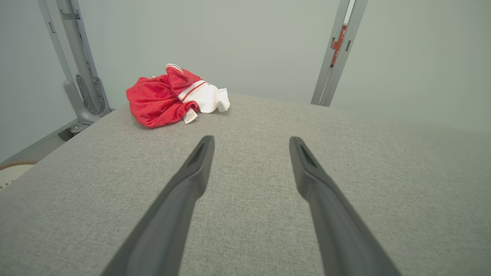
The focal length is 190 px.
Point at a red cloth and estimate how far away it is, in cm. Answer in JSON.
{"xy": [157, 108], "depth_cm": 32.1}
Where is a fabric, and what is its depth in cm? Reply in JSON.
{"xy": [408, 170], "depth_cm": 27.5}
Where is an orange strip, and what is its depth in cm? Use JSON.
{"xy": [201, 83], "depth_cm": 42.7}
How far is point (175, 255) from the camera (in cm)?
6.2
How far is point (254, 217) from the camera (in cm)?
20.1
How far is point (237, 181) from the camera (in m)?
0.24
